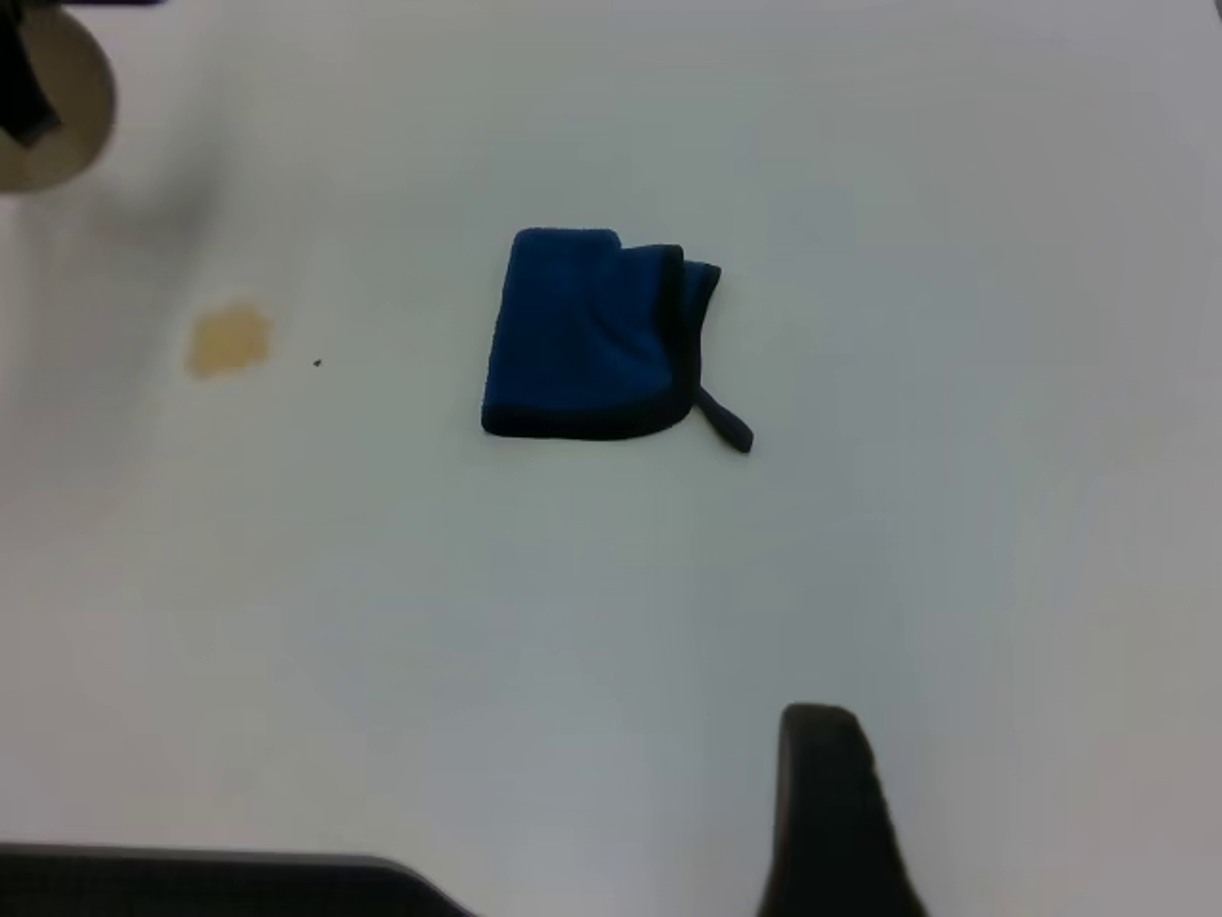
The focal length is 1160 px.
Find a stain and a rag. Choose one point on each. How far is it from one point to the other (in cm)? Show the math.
Stain: pixel (230, 342), depth ≈ 59.9 cm
Rag: pixel (589, 335), depth ≈ 57.7 cm
Gap across the image ≈ 18.4 cm
Depth gap = 59.9 - 57.7 = 2.2 cm
Total distance = √(gap across the image² + depth gap²) = √(18.4² + 2.2²) = 18.5 cm
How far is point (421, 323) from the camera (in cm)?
60.1
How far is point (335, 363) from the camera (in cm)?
58.9
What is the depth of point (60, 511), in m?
0.55
